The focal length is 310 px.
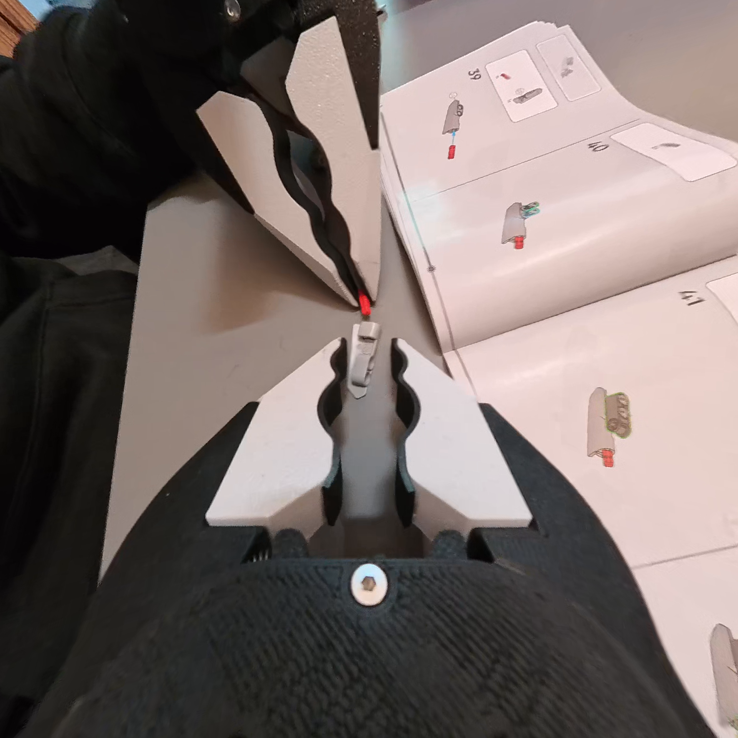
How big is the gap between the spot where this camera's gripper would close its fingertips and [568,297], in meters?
0.089

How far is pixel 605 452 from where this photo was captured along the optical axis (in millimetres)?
120

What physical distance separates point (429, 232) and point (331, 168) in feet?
0.183

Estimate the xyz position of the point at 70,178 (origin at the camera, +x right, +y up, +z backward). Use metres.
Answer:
(-0.210, 0.134, -0.218)

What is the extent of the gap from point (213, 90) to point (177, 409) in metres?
0.152

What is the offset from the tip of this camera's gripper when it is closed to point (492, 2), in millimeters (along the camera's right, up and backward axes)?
(84, 235, -58)

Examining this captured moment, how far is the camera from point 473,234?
145 mm

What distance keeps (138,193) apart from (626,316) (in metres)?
0.315

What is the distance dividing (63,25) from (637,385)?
1.172ft

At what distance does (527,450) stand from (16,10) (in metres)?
0.927

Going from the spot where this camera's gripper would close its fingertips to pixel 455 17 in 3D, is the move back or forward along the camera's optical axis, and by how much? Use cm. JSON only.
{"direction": "forward", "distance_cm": 6.3}

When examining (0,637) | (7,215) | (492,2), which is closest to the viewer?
(0,637)

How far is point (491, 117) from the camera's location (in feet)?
0.593

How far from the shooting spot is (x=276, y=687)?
0.040 meters

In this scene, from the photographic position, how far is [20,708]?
0.531ft

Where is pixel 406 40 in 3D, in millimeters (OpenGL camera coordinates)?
(27, 235, -221)

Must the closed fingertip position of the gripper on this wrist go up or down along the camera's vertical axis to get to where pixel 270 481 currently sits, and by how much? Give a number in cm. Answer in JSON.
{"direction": "down", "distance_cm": 4.0}

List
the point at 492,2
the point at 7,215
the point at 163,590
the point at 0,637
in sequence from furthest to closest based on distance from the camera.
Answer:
the point at 7,215, the point at 492,2, the point at 0,637, the point at 163,590

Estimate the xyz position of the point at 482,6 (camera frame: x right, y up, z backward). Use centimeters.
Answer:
(7.8, 24.7, -21.1)

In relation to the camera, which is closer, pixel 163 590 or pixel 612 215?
pixel 163 590

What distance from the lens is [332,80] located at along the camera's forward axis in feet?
0.376

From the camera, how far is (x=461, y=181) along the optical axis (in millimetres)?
169

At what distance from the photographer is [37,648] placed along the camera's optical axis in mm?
165

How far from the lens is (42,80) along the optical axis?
0.186 metres

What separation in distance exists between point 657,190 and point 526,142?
0.075 meters
